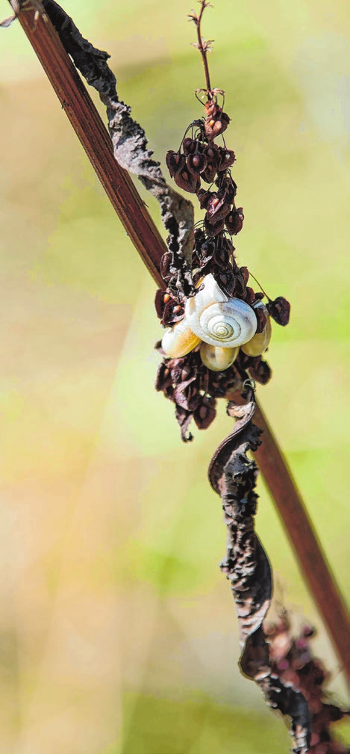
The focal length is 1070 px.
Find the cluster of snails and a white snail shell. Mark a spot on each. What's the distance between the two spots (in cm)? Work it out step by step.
Cluster of snails: pixel (216, 328), depth ≈ 19.7 cm
White snail shell: pixel (220, 317), depth ≈ 19.7 cm
Offset in the image plane ≈ 0.2 cm
Depth offset = 19.7 - 19.7 = 0.0 cm
Total distance = √(offset in the image plane² + depth offset²) = √(0.2² + 0.0²) = 0.2 cm
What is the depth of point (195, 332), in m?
0.200
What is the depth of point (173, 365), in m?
0.212
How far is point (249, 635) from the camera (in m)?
0.211
